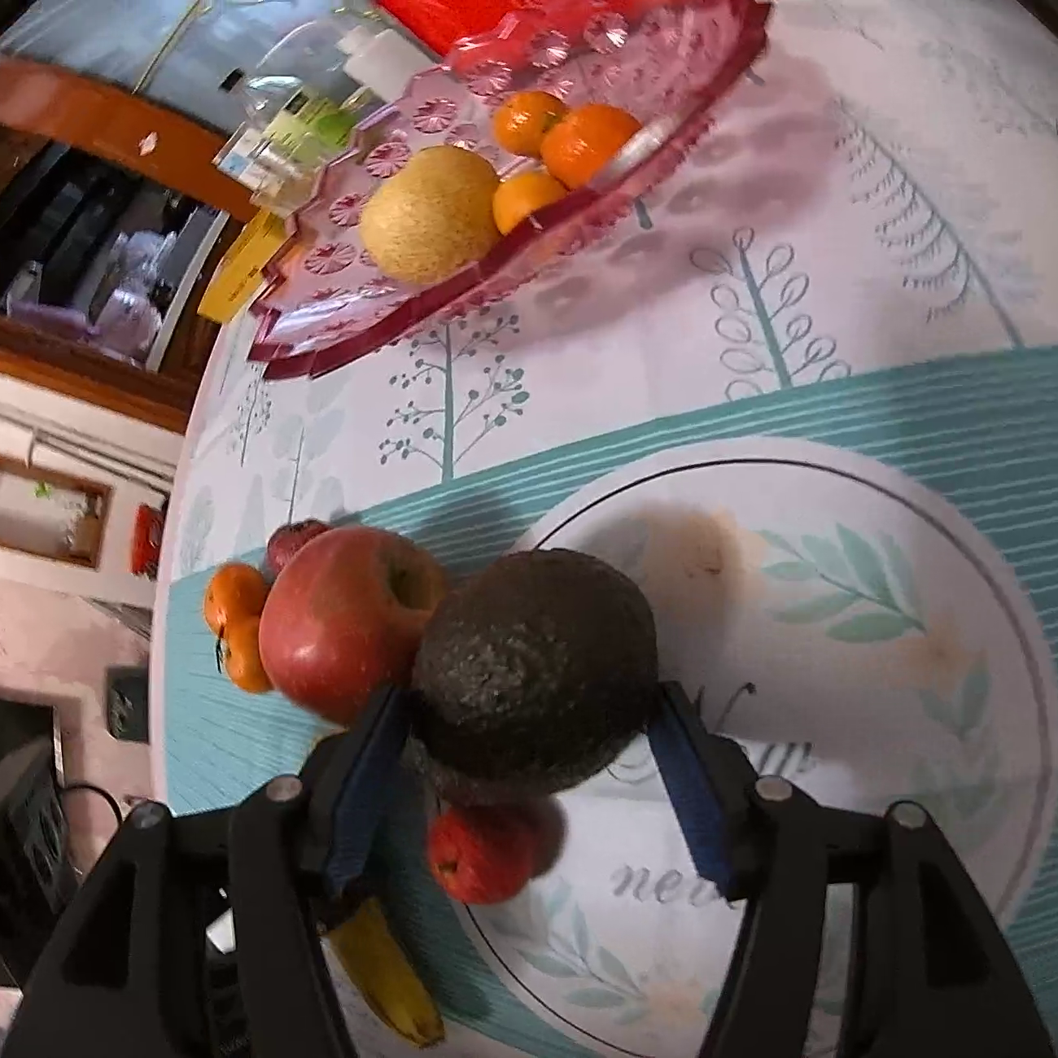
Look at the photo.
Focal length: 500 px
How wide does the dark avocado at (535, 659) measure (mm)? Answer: ~54 millimeters.
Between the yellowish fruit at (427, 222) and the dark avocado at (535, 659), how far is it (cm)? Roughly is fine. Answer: ~17 centimeters.
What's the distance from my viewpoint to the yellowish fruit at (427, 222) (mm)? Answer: ~161 millimeters.
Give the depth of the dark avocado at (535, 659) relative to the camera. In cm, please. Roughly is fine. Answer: ~9 centimeters.
